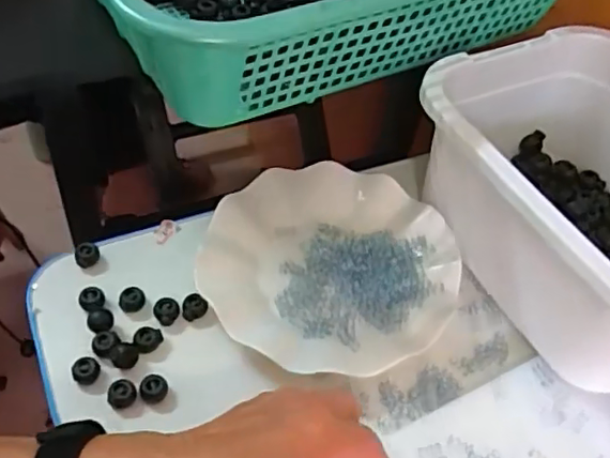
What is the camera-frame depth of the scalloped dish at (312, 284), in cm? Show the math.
Edges: (194, 270), (462, 270)
Actual size across the line of sight ≈ 19.9 cm
Size in the image = 462 - 194 = 268 px
Focal length ≈ 640 px
Distance from the camera = focal length × actual size / size in the image = 640 × 19.9 / 268 = 47.5 cm
